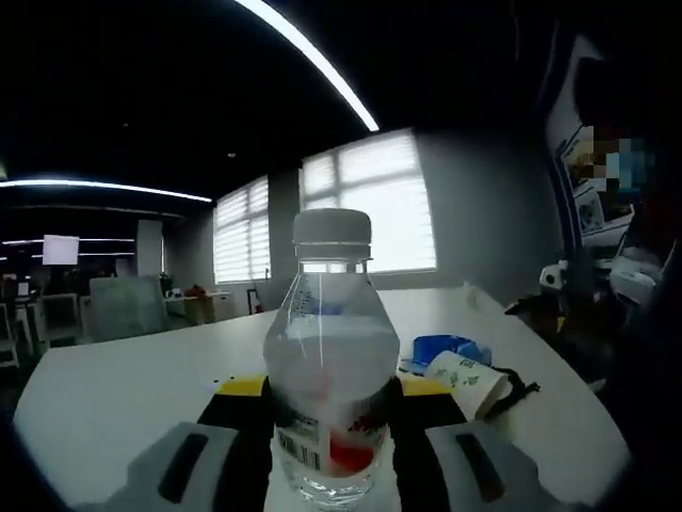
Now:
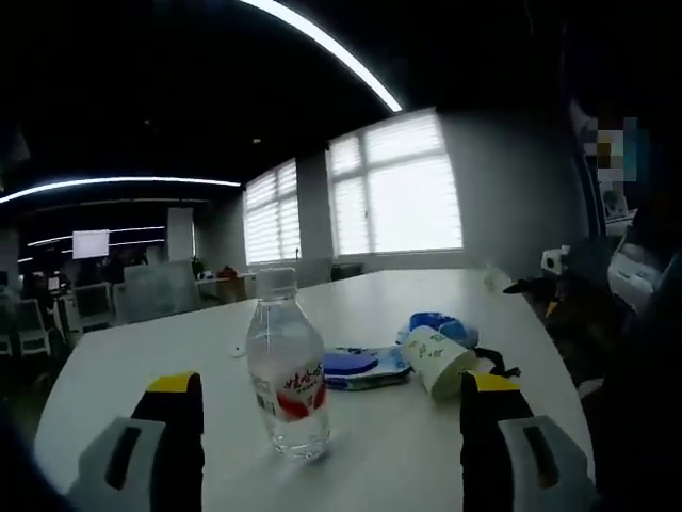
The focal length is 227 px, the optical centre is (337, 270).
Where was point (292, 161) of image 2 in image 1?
[264, 179]
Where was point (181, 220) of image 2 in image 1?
[151, 233]
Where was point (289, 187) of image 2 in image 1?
[260, 205]
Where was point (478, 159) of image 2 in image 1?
[454, 179]
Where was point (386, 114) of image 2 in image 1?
[362, 133]
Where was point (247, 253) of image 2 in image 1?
[216, 272]
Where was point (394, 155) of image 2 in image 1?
[369, 175]
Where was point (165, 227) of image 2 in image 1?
[135, 240]
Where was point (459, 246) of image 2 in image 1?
[433, 266]
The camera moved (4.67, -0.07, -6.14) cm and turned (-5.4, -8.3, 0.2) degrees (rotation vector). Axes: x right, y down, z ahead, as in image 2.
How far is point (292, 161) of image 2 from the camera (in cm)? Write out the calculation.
Match in image 1: (264, 179)
Lens distortion: too large to triangulate
Estimated depth ≈ 372.6 cm
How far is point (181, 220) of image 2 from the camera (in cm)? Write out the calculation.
Match in image 1: (151, 233)
Lens distortion: too large to triangulate
Estimated depth ≈ 507.8 cm
